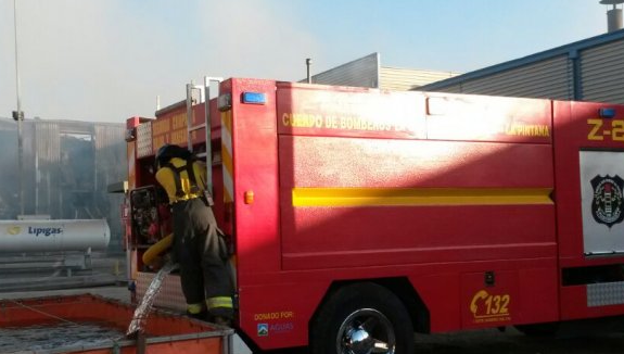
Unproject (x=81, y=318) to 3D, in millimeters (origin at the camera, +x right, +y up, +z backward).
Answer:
(-2245, -1382, -6864)

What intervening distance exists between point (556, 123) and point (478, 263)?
1670 mm

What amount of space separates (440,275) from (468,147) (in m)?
1.17

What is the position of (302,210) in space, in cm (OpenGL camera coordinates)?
(-8, -26, -567)

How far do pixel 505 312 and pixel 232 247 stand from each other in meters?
2.73

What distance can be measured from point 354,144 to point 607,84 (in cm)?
1366

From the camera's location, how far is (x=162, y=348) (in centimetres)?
438

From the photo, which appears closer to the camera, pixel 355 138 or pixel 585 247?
pixel 355 138

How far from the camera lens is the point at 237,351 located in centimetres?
524

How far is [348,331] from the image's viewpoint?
19.1 feet

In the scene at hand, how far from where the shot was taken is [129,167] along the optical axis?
23.2ft

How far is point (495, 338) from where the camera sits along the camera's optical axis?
9.48m

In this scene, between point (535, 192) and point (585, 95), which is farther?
point (585, 95)

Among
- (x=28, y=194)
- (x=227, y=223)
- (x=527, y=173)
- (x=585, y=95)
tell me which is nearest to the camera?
(x=227, y=223)

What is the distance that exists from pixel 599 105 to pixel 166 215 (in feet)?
14.5

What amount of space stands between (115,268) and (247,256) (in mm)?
18443

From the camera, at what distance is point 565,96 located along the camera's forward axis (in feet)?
61.8

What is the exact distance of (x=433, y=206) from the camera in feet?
20.8

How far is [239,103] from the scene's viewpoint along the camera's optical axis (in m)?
5.42

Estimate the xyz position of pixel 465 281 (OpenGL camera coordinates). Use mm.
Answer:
(1320, -912, -6410)

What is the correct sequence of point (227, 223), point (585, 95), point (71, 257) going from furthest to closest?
point (71, 257) → point (585, 95) → point (227, 223)

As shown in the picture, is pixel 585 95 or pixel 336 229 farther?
pixel 585 95

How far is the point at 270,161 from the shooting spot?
553 cm
